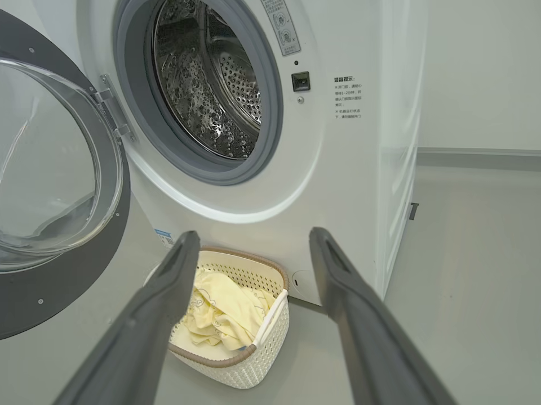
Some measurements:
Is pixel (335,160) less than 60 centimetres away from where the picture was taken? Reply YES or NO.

YES

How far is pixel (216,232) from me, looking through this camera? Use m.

0.599 metres

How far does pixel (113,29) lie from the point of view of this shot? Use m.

0.419 metres

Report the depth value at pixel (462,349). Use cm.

49.4 centimetres

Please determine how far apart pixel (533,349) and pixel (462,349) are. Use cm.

11.1 centimetres

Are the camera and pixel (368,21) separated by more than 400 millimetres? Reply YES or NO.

NO

